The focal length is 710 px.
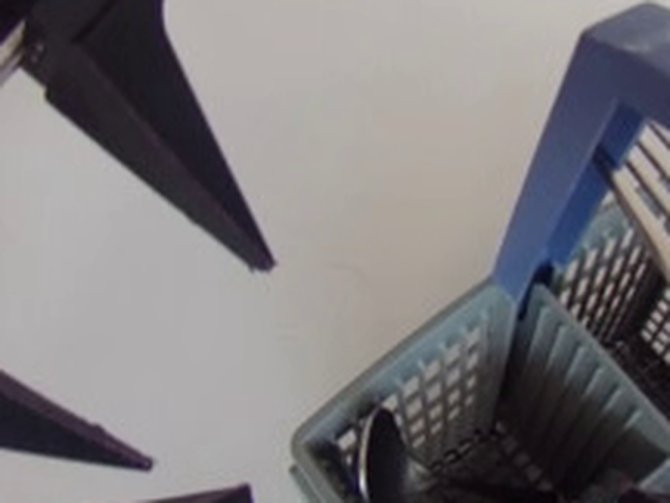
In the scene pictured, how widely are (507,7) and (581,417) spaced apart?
302 mm

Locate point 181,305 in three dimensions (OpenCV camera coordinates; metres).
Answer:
(-0.071, 0.024, 0.322)

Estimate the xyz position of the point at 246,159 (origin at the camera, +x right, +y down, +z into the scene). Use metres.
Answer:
(-0.046, -0.048, 0.364)

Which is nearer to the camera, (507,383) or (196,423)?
(507,383)

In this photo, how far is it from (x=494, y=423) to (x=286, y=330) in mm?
103

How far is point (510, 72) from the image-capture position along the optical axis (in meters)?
0.378

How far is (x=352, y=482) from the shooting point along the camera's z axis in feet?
0.518

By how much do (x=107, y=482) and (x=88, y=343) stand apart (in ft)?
0.226

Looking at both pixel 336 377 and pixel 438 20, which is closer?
pixel 336 377

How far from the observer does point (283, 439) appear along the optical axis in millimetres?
281

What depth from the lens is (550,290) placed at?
0.172 metres

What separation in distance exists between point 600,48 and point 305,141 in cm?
27.8

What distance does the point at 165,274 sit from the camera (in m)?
0.332

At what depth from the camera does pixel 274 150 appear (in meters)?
0.365

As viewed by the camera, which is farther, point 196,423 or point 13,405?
point 196,423

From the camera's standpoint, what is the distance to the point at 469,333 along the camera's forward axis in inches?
6.96

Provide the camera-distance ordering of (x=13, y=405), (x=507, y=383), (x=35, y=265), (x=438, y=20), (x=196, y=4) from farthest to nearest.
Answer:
(x=196, y=4) → (x=438, y=20) → (x=35, y=265) → (x=507, y=383) → (x=13, y=405)

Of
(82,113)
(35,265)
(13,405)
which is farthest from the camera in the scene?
(35,265)

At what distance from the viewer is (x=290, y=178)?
1.161 ft

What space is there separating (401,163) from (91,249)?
0.163 meters

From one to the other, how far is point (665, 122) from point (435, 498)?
0.634 ft

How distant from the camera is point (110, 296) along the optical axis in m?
0.330

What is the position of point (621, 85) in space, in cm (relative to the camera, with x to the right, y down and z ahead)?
(4.1, -2.5, 9.5)
